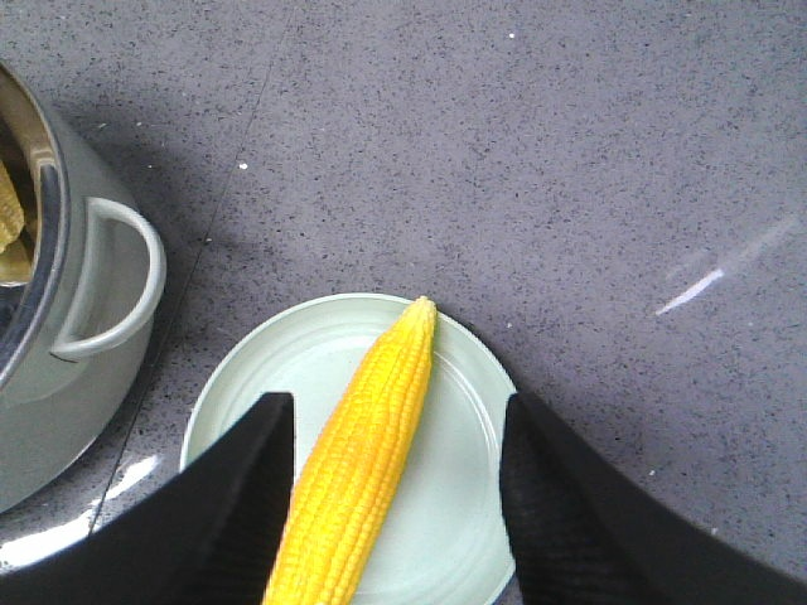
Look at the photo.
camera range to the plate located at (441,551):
355 mm
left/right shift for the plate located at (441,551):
right: 24 mm
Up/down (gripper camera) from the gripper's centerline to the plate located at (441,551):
down
